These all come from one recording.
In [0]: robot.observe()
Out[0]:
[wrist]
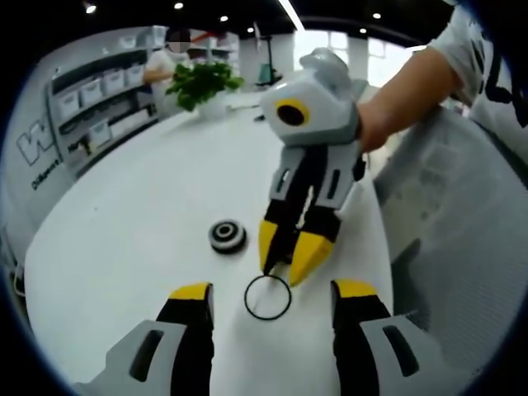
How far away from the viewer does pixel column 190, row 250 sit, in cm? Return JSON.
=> {"result_cm": 19.7}
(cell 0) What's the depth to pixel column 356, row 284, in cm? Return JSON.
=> {"result_cm": 9.1}
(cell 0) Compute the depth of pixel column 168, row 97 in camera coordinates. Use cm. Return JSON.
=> {"result_cm": 145.8}
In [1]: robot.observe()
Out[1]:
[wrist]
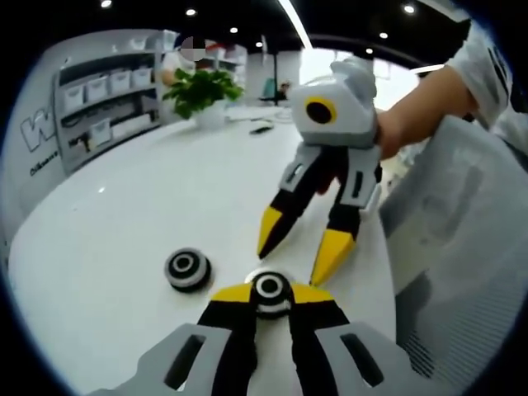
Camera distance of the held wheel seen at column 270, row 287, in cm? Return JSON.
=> {"result_cm": 12.3}
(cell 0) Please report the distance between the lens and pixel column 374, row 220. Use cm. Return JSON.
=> {"result_cm": 21.3}
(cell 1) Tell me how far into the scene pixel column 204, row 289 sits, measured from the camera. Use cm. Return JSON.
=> {"result_cm": 13.5}
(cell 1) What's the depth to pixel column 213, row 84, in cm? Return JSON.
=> {"result_cm": 56.1}
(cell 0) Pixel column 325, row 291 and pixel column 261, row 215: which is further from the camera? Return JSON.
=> {"result": "pixel column 261, row 215"}
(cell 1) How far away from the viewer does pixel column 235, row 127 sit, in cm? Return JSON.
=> {"result_cm": 69.5}
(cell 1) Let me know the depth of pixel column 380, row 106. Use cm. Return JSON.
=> {"result_cm": 375.5}
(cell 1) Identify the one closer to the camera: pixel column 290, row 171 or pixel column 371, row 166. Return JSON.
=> {"result": "pixel column 371, row 166"}
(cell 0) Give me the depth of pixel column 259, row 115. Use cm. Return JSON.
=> {"result_cm": 68.2}
